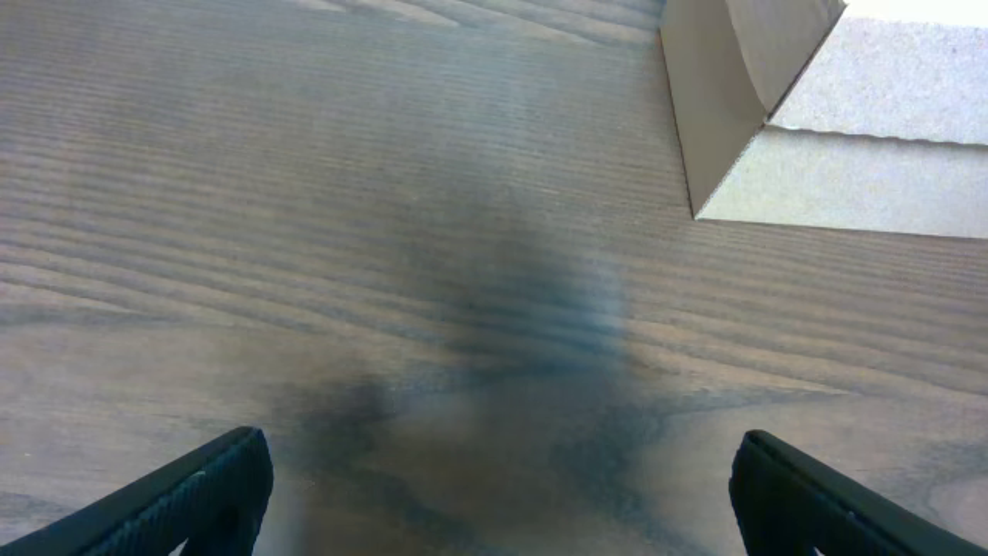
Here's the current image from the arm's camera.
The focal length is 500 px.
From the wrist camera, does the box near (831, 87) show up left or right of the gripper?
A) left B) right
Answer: B)
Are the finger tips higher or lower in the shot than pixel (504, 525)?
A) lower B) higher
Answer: B)
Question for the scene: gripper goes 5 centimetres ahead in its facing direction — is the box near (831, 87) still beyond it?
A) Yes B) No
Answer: A)
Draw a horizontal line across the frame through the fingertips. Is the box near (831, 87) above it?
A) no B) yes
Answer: B)
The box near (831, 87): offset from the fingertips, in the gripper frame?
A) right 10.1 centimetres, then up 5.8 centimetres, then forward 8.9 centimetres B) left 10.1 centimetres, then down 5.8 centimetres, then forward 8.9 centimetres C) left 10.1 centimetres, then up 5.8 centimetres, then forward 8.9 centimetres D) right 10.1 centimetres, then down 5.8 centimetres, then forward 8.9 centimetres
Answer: A)
